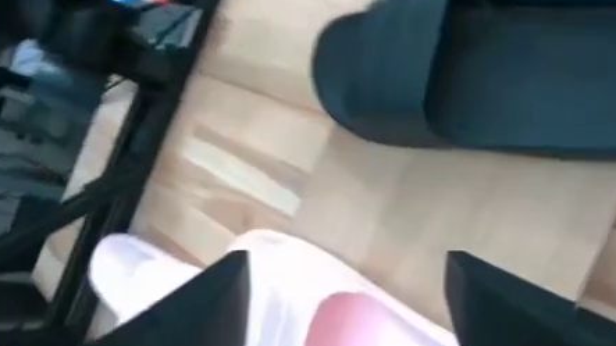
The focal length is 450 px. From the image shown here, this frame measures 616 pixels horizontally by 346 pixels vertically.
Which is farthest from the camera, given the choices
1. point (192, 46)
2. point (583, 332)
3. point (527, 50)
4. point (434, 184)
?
point (192, 46)

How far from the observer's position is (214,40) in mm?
547

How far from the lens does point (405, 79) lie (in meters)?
0.257

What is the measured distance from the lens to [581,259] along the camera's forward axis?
0.757 feet

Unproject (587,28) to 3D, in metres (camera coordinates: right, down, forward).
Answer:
(0.140, -0.072, 0.224)

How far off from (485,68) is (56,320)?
1.926 feet

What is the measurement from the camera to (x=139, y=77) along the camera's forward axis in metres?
0.525

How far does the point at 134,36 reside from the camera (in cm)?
50.6

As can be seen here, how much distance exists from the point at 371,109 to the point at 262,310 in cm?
14.6

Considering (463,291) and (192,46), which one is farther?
(192,46)

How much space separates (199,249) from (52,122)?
7.871ft

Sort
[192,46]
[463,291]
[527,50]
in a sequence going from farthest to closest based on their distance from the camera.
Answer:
[192,46], [527,50], [463,291]

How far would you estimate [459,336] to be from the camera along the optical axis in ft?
0.316

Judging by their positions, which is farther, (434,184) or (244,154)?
(244,154)

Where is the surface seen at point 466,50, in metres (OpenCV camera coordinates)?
(0.091, -0.070, 0.261)

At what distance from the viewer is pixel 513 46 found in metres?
0.245

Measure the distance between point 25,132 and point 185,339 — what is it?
9.461 ft

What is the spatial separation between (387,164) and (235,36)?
292mm

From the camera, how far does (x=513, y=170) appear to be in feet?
0.858

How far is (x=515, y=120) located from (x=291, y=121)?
0.243 meters

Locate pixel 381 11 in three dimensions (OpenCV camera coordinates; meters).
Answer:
(0.046, -0.101, 0.287)

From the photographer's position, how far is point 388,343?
11.78 inches

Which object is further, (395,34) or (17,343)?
(17,343)
